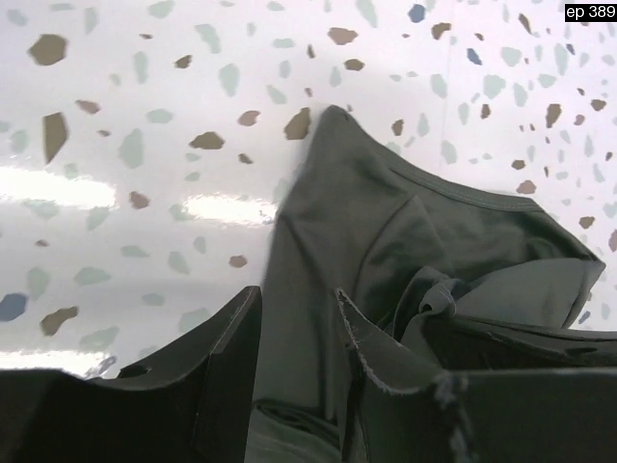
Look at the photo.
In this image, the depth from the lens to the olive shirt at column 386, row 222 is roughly 0.255 m.
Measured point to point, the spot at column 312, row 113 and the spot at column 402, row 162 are 0.072 m apart.
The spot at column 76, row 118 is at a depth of 0.199 m.
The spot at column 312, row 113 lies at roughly 0.244 m from the camera.
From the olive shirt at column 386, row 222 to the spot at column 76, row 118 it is 0.192 m.
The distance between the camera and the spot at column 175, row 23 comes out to 0.216 m.
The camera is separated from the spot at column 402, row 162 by 0.265 m.
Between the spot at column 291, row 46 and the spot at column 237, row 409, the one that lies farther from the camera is the spot at column 291, row 46.
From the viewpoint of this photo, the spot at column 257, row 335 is 0.135 m away.
